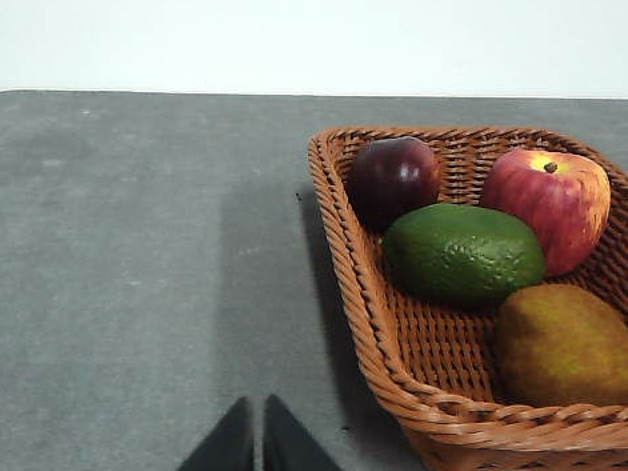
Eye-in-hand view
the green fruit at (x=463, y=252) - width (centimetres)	5.5
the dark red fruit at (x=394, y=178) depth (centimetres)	38.5
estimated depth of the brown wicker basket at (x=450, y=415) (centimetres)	21.6
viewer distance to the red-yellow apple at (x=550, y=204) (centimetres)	33.7
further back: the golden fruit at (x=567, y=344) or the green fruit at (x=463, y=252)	green fruit
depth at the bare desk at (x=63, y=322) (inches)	13.2
